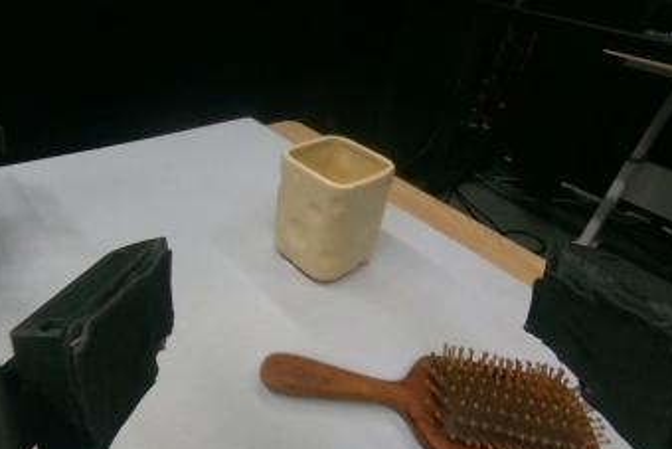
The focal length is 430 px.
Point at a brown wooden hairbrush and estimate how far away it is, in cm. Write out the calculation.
Position in the image: (445, 406)
Endpoints: (263, 363), (600, 434)
Size in pixels = sqrt((600 - 263)**2 + (434 - 363)**2) = 344 px
Real size ~ 24.1 cm
Depth = focal length * real size / size in pixels = 430 * 24.1 / 344 = 30.1 cm
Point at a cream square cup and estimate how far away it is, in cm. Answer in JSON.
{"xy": [333, 208], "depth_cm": 35.5}
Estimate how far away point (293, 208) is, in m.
0.385
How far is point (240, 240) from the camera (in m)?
0.451
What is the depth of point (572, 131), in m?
1.525
